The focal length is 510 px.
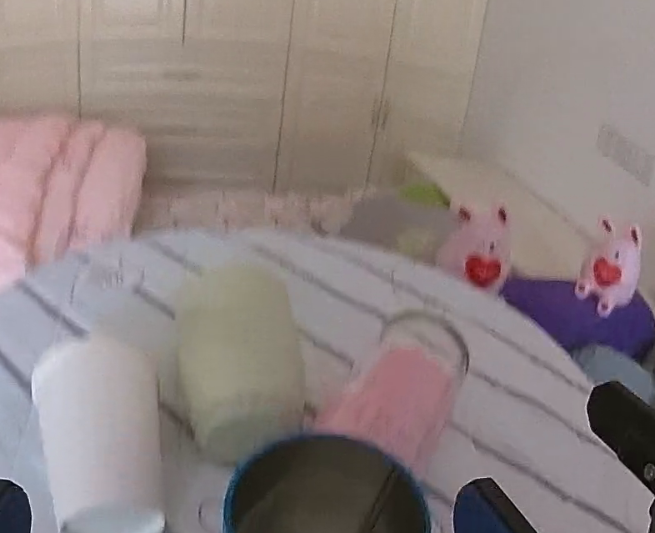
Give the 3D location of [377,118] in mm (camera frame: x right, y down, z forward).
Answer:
(215, -605, 2050)

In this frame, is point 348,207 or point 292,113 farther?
point 292,113

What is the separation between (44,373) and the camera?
0.757ft

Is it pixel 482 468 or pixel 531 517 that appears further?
pixel 482 468

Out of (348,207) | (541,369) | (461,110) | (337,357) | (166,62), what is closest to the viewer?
(337,357)

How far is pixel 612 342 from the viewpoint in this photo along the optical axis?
813 mm

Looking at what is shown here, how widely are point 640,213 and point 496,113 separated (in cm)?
84.0

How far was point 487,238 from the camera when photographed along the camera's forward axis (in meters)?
0.72

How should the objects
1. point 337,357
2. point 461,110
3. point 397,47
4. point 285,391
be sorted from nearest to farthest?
point 285,391 → point 337,357 → point 397,47 → point 461,110

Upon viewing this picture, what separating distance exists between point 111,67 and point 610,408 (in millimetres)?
1966

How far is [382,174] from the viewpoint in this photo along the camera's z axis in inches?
85.70

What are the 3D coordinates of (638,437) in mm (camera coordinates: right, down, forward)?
(93, 45, 124)

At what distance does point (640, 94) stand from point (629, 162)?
0.20 meters

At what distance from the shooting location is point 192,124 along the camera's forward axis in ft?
6.22

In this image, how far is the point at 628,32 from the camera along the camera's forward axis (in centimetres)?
118.1

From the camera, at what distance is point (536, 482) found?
0.973 ft

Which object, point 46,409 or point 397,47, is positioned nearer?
point 46,409

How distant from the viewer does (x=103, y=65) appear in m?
1.70

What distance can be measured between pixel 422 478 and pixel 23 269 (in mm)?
708

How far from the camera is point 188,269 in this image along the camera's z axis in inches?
17.24

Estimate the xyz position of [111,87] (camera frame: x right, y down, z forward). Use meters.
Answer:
(-0.783, -0.704, 1.743)

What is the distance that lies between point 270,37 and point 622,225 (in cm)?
135.9
